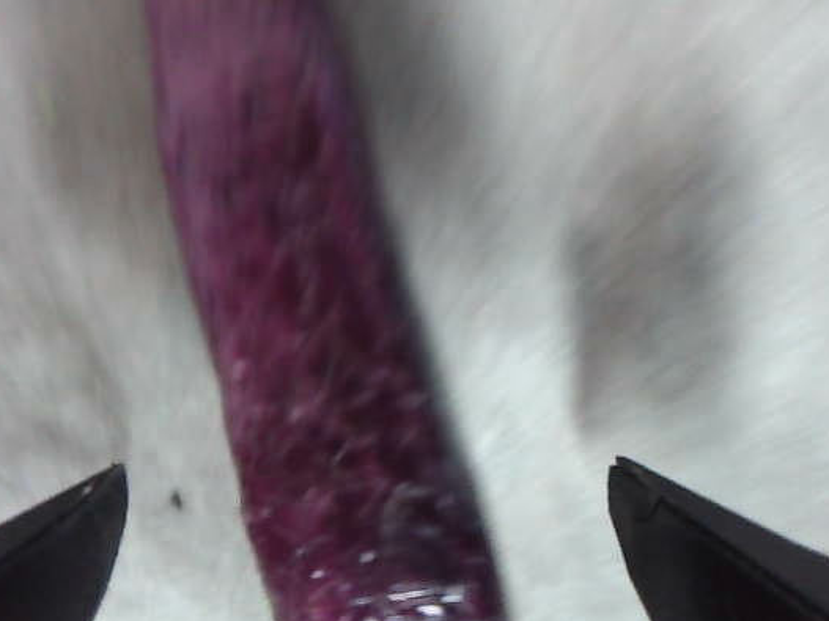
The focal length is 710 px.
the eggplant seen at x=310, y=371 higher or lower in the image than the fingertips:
higher
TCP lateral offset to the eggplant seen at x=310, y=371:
0.3 inches to the left
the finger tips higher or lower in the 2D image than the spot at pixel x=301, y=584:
higher
